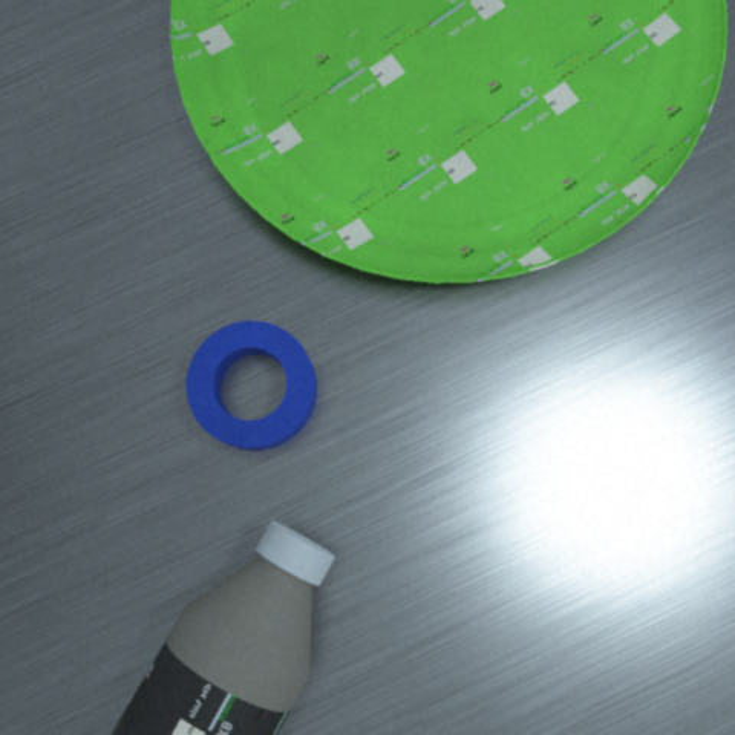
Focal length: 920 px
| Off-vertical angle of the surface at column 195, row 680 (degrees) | 74 |
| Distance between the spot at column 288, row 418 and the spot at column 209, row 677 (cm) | 11.1 |
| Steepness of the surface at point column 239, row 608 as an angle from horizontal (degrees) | 33 |
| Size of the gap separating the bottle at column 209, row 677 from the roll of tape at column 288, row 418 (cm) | 3.3 |
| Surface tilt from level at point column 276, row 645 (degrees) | 40 |
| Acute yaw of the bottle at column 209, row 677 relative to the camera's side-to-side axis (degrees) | 61 |
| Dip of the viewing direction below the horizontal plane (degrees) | 81 |
